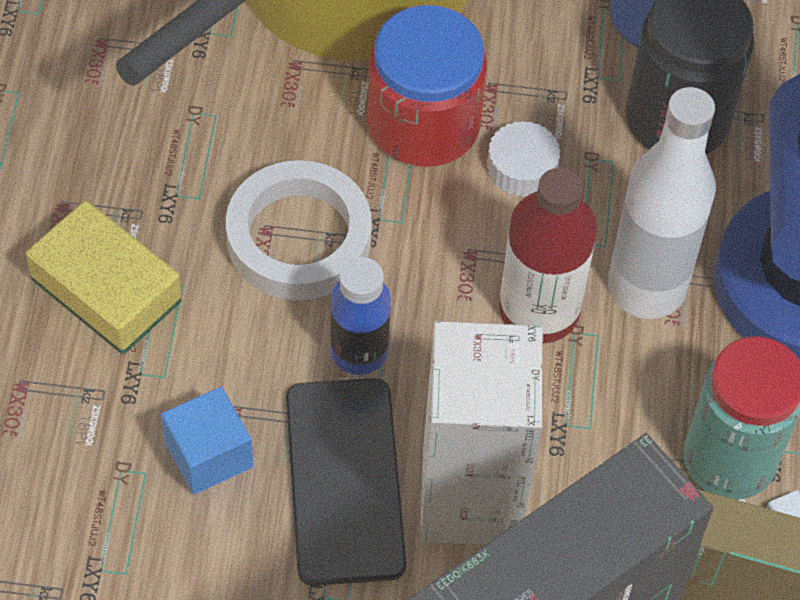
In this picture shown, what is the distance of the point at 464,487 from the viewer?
147.1 cm

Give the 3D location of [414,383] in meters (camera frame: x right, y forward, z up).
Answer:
(0.011, 1.613, -0.061)

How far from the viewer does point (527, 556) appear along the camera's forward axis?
3.991 ft

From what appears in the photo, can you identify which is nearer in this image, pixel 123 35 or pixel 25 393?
pixel 25 393

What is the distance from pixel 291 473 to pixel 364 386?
86mm

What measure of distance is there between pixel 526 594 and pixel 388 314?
39.7 centimetres

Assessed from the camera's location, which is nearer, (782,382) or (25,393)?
(782,382)

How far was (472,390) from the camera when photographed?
4.600 ft

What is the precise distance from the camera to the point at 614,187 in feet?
5.589

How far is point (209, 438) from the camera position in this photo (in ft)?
5.030

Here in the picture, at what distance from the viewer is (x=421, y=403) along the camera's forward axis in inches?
63.19

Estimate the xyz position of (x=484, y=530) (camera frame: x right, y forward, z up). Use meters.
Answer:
(0.058, 1.529, -0.159)

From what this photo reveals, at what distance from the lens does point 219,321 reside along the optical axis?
1.634 meters

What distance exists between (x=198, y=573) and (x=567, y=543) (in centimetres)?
39.2

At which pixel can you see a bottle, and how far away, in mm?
(360, 317), 1547 mm

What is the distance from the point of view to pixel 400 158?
1.698 metres

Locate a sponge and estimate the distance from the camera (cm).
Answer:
[104,276], 160.4 cm

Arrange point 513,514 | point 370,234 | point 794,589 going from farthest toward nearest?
point 370,234 → point 513,514 → point 794,589

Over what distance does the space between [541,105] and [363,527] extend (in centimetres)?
39.1
